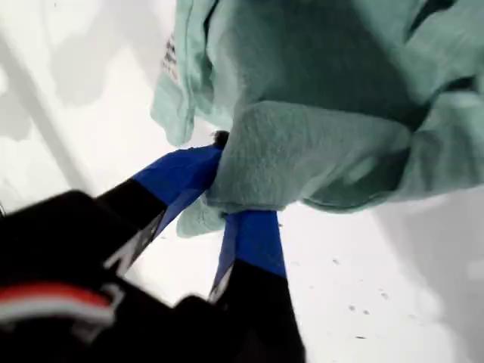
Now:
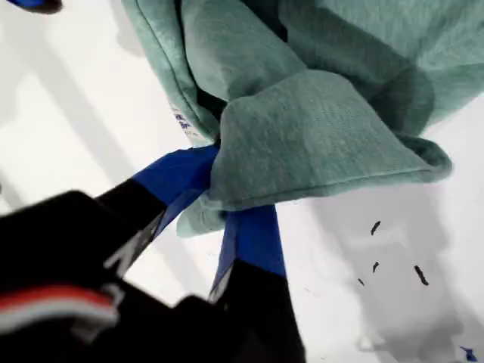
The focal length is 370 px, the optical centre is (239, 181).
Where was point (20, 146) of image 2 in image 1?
[93, 142]
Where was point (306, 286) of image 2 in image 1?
[398, 321]
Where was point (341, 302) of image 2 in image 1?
[439, 344]
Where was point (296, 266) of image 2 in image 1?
[390, 297]
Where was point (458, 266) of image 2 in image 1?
out of view
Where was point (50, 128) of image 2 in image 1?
[129, 125]
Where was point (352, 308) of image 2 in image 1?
[451, 352]
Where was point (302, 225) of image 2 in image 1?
[410, 251]
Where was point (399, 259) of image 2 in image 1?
out of view
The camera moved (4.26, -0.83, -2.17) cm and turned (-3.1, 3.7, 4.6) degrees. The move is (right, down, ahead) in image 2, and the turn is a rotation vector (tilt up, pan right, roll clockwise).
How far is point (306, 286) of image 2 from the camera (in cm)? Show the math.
In image 1: (398, 321)
Lens distortion: small
Corrected for the turn = (398, 321) rotated by (3.1, -3.7, -4.6) degrees = (377, 284)
Disparity in x = 377 - 306 = 71 px
Pixels from centre = 377 - 239 = 138 px
Depth = (focal length · move right - pixels from centre · move ahead) / disparity = (370 · 4.26 - 138 · (-2.17)) / 71 = (1576.2 - (-299.46)) / 71 = 1875.66 / 71 = 26.4 cm
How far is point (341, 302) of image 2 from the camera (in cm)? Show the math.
In image 1: (439, 344)
Lens distortion: small
Corrected for the turn = (439, 344) rotated by (3.1, -3.7, -4.6) degrees = (416, 301)
Disparity in x = 416 - 341 = 75 px
Pixels from centre = 416 - 239 = 177 px
Depth = (focal length · move right - pixels from centre · move ahead) / disparity = (370 · 4.26 - 177 · (-2.17)) / 75 = (1576.2 - (-384.09)) / 75 = 1960.29 / 75 = 26.1 cm
